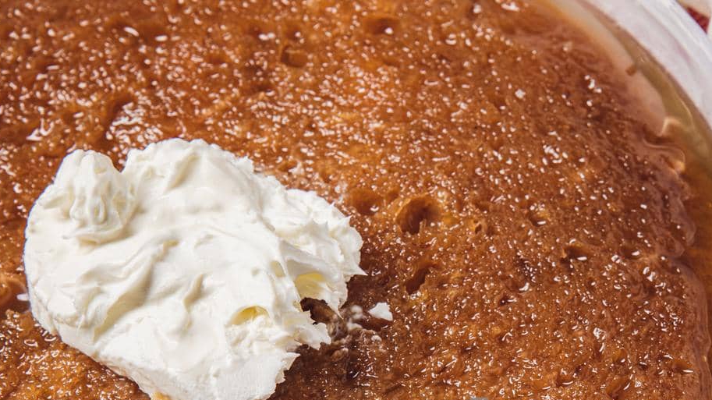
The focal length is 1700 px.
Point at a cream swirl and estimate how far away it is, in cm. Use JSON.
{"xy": [187, 272], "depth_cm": 33.9}
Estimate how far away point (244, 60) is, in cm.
38.0
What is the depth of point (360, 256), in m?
0.36
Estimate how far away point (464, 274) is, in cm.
36.0
